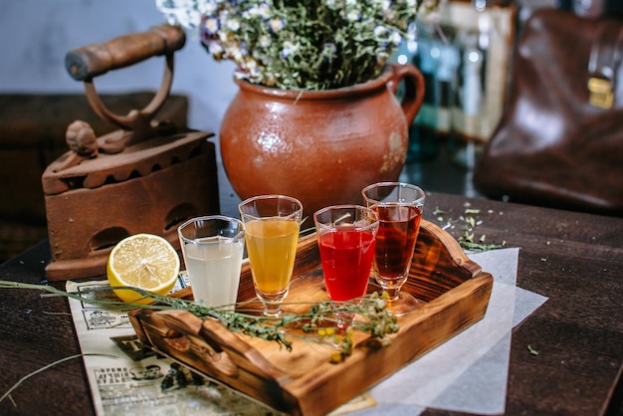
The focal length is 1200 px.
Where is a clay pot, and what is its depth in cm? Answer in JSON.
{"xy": [319, 139], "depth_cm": 107.7}
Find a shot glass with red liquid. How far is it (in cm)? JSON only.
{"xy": [395, 238], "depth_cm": 98.5}
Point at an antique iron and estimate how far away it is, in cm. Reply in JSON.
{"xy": [123, 166], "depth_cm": 107.7}
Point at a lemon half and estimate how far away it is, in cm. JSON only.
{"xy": [142, 266], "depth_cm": 101.6}
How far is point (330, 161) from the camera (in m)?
1.081
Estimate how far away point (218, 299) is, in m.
0.950
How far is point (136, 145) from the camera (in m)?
1.127
